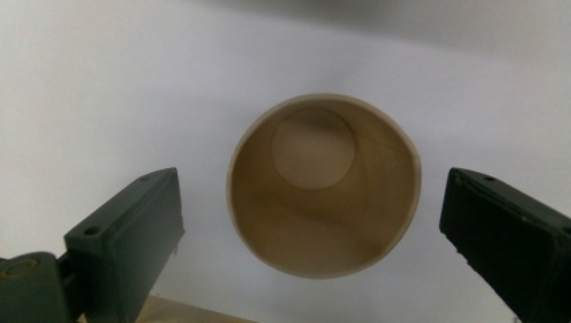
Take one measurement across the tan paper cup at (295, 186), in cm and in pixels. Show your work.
Actual size ≈ 7.1 cm
Opposite edges: (228, 186), (419, 186)
Size in pixels = 419 - 228 = 191 px
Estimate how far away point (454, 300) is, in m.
0.21
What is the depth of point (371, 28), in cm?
16.6
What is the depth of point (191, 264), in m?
0.21
